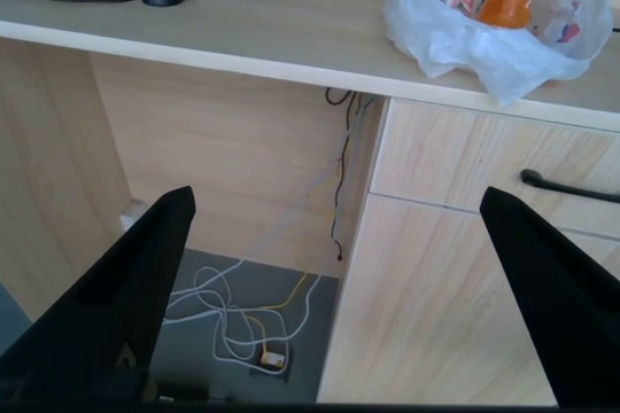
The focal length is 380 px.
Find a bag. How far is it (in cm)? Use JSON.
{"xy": [518, 57], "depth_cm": 35.8}
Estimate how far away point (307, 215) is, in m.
1.21
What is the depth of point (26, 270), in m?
0.98
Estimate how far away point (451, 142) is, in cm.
43.1
